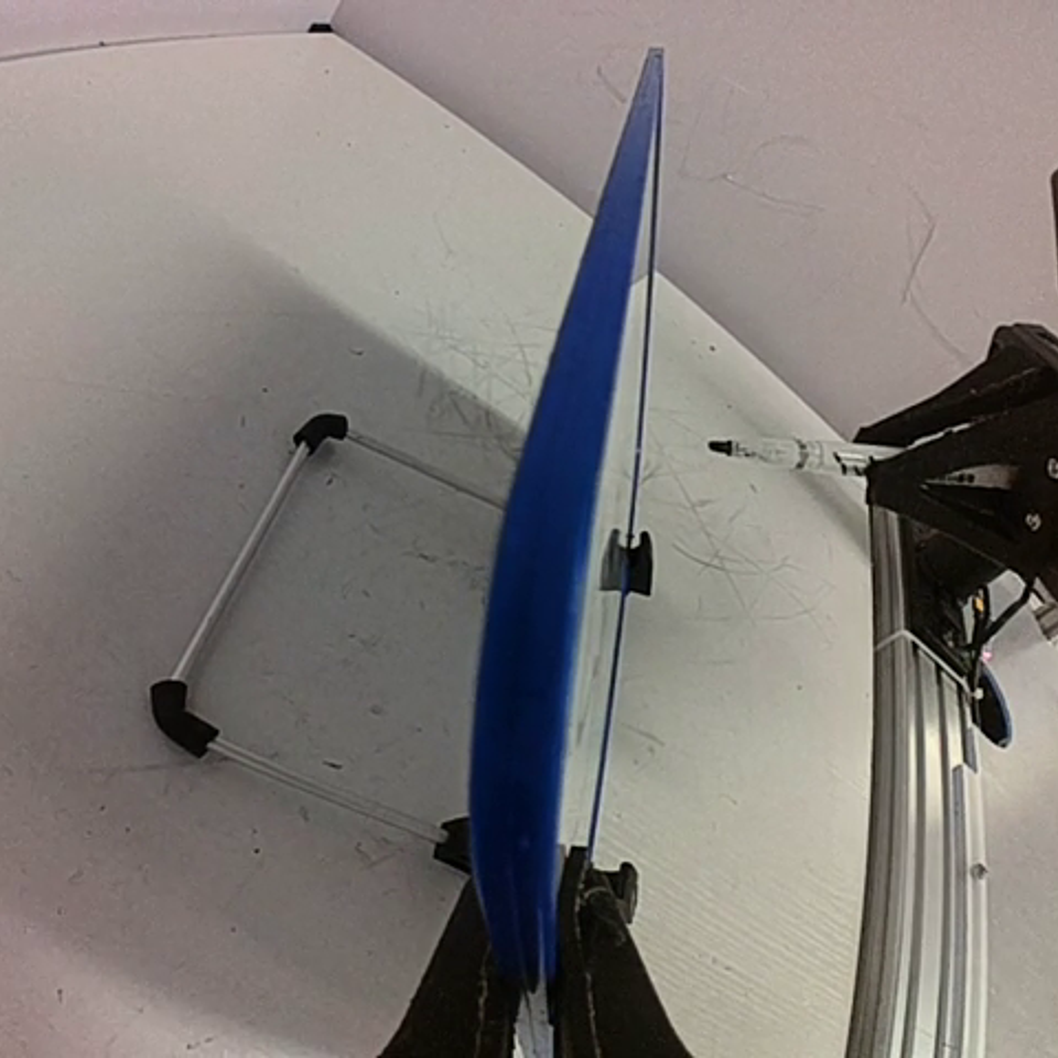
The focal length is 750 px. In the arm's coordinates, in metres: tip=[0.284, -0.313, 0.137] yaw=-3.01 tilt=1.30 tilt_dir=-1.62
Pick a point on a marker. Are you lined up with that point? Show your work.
Marker: at (816, 457)
Spot straight below the gripper: (290, 994)
Offset right in the image ≈ 0.088 m
Offset up in the image ≈ 0.135 m
Image right, in the arm's axes = (cos(yaw), sin(yaw)) = (cos(-3.01), sin(-3.01)) = (-0.991, -0.131)
Image up, in the arm's axes = (-sin(yaw), cos(yaw)) = (0.131, -0.991)
Move = offset right × image right + offset up × image up = 0.088 × (-0.991, -0.131) + 0.135 × (0.131, -0.991) = (-0.070, -0.145) m
Target = tip + move = (0.284, -0.313) + (-0.070, -0.145) = (0.214, -0.458) m
Length of the move = √((-0.070)² + (-0.145)²) = 0.161 m
Lined up (within 0.02 m)? 0.161 ≥ 0.02, so no
